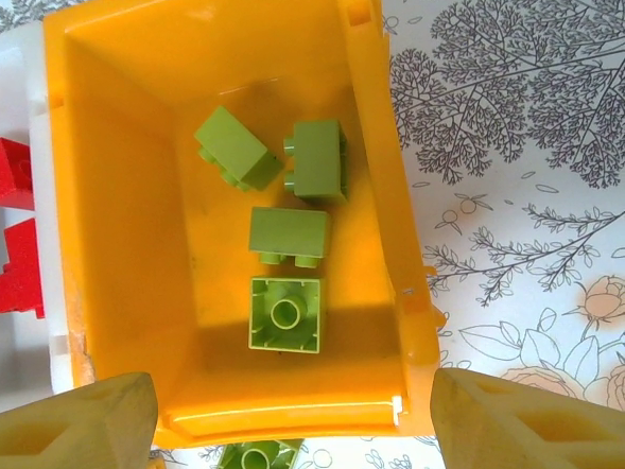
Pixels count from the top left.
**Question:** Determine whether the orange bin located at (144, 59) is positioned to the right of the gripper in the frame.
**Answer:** No

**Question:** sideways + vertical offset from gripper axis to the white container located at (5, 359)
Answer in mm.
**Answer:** 162 to the left; 93 down

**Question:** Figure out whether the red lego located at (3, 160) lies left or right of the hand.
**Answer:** left

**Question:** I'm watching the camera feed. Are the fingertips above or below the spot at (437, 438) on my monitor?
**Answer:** Above

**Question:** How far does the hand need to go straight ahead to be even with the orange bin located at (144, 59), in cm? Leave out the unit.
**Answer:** 11.8

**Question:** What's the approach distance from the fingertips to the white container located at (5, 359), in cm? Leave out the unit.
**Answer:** 11.3

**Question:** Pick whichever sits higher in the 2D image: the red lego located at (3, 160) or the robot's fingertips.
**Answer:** The red lego located at (3, 160)

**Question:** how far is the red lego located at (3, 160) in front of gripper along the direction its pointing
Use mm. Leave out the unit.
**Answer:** 141

